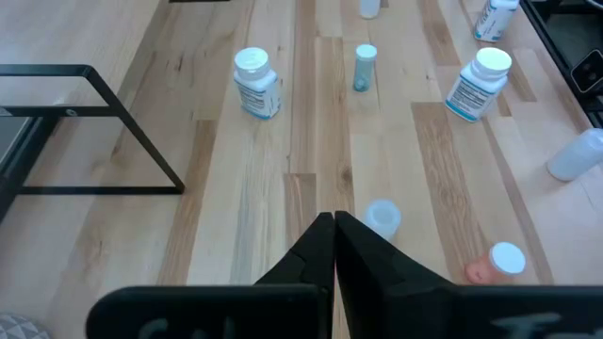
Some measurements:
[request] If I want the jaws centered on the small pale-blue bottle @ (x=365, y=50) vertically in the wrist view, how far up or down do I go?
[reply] Jog 7.0 centimetres up.
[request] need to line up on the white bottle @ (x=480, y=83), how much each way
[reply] Correction is 19.6 centimetres right and 3.3 centimetres up.
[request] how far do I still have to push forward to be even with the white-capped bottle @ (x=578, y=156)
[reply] Estimated 21.7 centimetres.
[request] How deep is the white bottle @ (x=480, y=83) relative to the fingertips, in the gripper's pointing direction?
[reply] Roughly 27.4 centimetres.
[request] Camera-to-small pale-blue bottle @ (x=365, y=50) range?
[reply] The camera is 38.8 centimetres from the small pale-blue bottle @ (x=365, y=50).
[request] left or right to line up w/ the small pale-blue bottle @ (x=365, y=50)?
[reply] The answer is right.
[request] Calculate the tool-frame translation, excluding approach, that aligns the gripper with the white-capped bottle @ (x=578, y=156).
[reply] The alignment correction needed for the white-capped bottle @ (x=578, y=156) in the gripper's frame is 28.5 centimetres right and 4.0 centimetres down.
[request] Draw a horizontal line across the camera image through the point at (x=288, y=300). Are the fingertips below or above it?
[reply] The fingertips appear above the point at (x=288, y=300) in the camera image.
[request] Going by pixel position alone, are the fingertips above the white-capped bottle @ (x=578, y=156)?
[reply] No.
